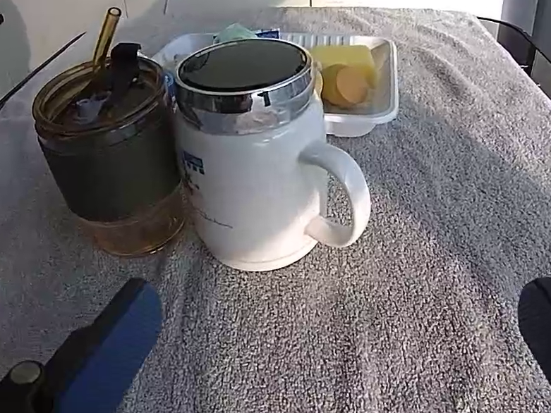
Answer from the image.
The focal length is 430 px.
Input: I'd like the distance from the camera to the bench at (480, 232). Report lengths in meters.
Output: 0.284 meters
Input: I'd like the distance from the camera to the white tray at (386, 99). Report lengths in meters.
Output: 0.381 meters
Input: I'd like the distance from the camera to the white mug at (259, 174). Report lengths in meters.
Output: 0.217 meters
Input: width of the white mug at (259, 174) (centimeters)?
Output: 8.1 centimeters
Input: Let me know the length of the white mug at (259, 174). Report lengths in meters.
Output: 0.138 meters
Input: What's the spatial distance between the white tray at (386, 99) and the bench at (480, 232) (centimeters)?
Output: 15.3 centimeters
